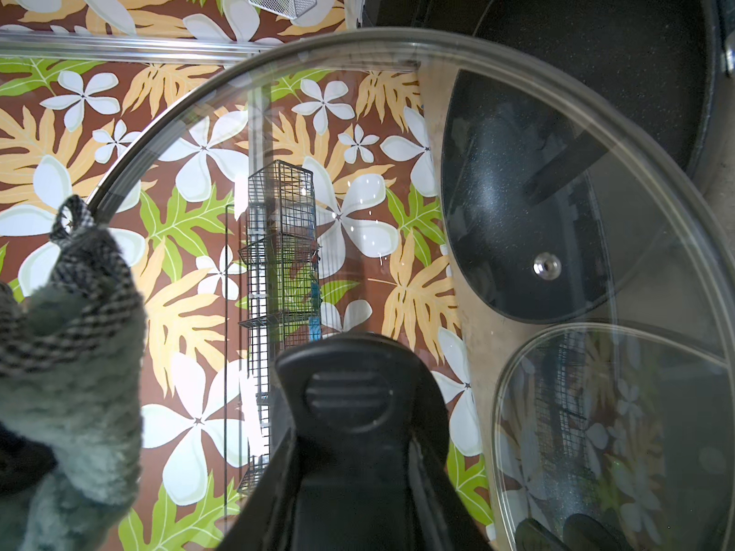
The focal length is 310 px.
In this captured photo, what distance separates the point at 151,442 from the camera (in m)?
0.51

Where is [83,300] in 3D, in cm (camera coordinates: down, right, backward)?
(0.6, -7.4, -7.7)

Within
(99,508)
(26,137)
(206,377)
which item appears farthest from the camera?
(26,137)

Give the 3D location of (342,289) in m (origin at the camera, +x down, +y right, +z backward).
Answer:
(0.026, -0.052, -0.632)

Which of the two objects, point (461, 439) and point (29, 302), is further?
point (461, 439)

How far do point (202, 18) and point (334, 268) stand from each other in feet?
1.85

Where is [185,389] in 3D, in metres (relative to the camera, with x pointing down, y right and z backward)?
(0.188, -0.322, -0.534)

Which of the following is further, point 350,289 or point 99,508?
point 350,289

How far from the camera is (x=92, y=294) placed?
0.258 feet

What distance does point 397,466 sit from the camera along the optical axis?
0.08 meters

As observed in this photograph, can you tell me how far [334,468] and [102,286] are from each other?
0.08 meters

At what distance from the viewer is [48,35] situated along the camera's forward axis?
0.62 meters

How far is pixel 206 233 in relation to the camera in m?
0.60

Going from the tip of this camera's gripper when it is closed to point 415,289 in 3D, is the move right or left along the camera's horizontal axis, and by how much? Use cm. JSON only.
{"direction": "right", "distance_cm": 10.3}

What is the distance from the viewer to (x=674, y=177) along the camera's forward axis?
0.12 m

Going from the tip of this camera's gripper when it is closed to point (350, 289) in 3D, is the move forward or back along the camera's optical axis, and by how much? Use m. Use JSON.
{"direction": "forward", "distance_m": 0.539}

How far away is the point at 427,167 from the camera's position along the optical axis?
736 millimetres

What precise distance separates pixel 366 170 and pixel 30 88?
72.5cm

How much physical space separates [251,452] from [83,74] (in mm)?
819

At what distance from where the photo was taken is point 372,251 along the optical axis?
0.66 metres

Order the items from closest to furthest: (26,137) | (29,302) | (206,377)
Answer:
(29,302) < (206,377) < (26,137)

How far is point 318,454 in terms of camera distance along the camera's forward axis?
8.1cm

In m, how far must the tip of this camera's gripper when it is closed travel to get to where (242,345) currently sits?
0.53

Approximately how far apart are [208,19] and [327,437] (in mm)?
844

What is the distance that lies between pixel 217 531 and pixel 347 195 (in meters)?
0.62

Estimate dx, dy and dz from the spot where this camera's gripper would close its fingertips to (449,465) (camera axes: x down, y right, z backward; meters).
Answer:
(0.285, 0.156, -0.497)
